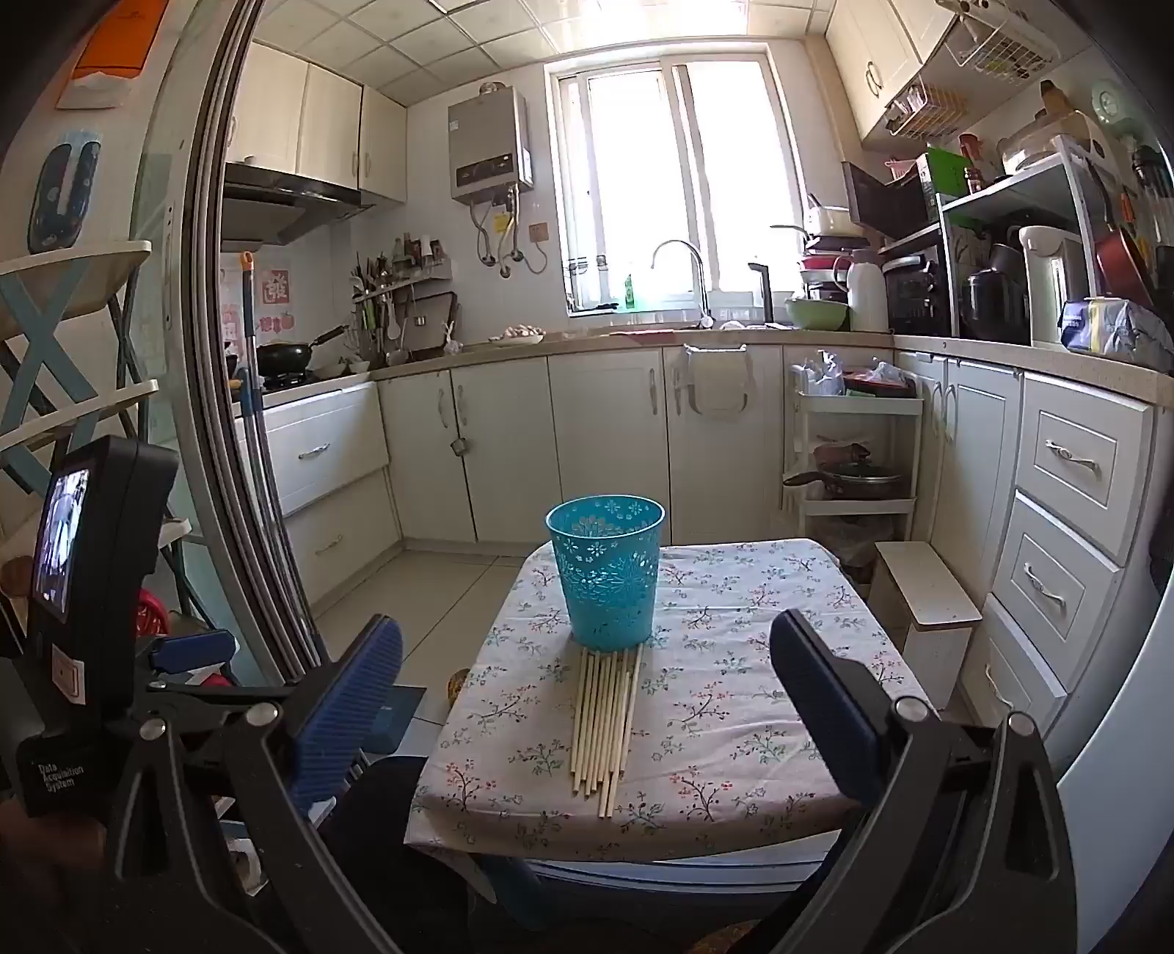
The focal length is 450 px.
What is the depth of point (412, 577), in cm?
160.2
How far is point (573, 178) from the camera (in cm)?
167.7
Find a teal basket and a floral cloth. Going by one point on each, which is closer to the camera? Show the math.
Teal basket: pixel (605, 541), depth ≈ 45.2 cm
Floral cloth: pixel (727, 770), depth ≈ 32.0 cm
Compare the depths: 32.0 < 45.2
Answer: floral cloth
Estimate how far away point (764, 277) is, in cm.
149.7
